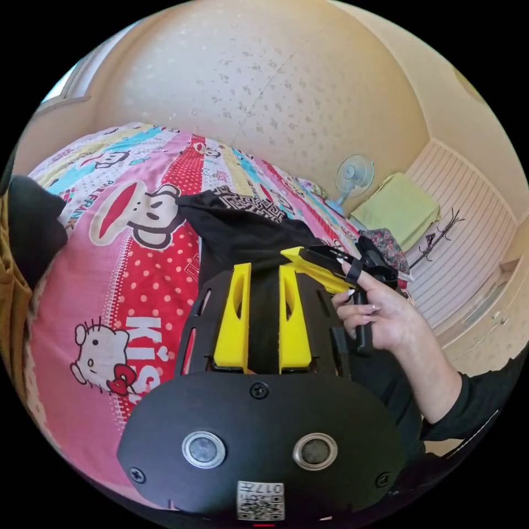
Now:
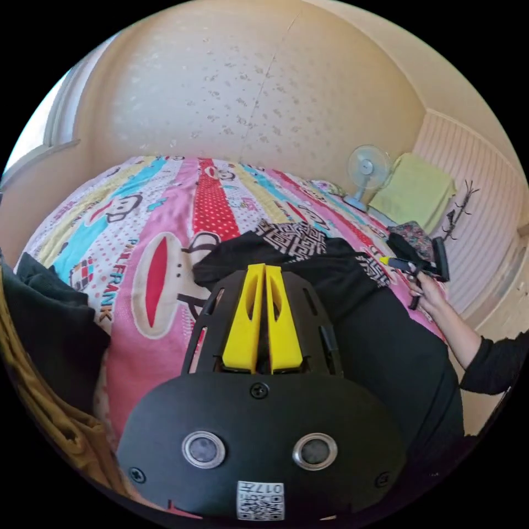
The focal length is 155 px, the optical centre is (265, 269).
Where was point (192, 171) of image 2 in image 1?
[181, 143]
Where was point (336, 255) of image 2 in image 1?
[289, 230]
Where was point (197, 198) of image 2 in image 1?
[176, 163]
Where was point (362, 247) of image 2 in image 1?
[325, 238]
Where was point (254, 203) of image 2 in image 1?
[227, 177]
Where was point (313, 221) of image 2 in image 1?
[280, 204]
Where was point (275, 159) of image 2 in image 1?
[266, 150]
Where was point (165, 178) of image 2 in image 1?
[155, 144]
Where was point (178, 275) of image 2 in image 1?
[134, 209]
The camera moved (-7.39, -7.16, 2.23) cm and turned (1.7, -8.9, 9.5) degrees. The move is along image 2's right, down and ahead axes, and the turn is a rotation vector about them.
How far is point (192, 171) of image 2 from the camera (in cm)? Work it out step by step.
In image 1: (181, 143)
Lens distortion: too large to triangulate
Depth by eye: about 64.7 cm
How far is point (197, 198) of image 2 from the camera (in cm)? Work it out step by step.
In image 1: (176, 163)
Lens distortion: too large to triangulate
Depth by eye: about 42.4 cm
